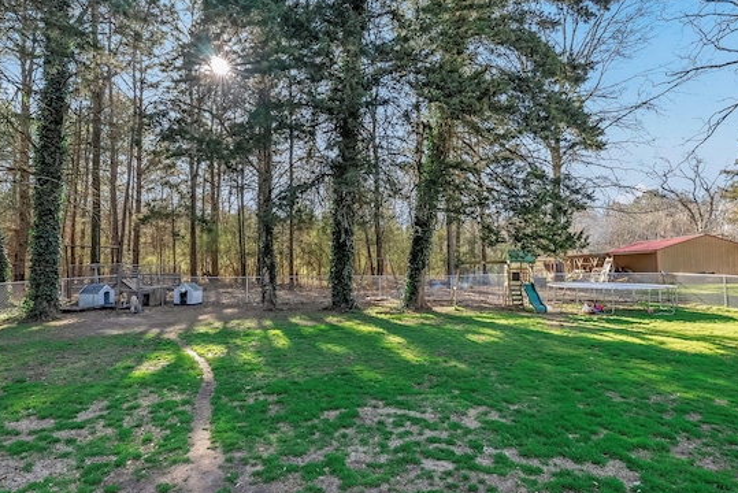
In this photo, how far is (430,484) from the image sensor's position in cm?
332

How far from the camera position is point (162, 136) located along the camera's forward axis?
10.9 metres

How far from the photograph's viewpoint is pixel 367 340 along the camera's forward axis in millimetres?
8813

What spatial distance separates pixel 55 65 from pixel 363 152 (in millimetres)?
6617

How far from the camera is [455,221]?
11573 millimetres

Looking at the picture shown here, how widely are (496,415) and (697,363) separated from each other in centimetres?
465

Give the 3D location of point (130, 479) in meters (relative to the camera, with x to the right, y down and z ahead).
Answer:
(-2.05, 2.01, 3.37)

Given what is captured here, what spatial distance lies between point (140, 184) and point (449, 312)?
677 inches

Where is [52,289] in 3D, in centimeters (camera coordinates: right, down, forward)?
(-901, 124, 1123)

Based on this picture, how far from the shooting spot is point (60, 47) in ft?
22.9

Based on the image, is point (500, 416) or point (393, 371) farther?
point (393, 371)

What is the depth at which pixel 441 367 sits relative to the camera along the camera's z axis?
22.0ft

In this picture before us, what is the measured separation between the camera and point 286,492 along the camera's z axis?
126 inches

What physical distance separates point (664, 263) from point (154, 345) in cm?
2561

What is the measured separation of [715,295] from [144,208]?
27.1 meters

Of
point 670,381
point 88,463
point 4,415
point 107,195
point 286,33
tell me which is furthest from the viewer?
point 107,195

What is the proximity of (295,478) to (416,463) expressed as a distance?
1.10 m

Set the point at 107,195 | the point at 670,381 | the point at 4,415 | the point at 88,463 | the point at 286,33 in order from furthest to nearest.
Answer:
1. the point at 107,195
2. the point at 286,33
3. the point at 670,381
4. the point at 4,415
5. the point at 88,463

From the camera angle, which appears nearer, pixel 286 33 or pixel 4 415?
pixel 4 415

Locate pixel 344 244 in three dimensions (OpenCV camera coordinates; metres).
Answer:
(-0.78, -0.05, 12.54)

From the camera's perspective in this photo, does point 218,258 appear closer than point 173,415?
No

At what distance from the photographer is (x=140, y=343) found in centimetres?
838

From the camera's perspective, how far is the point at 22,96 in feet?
32.5
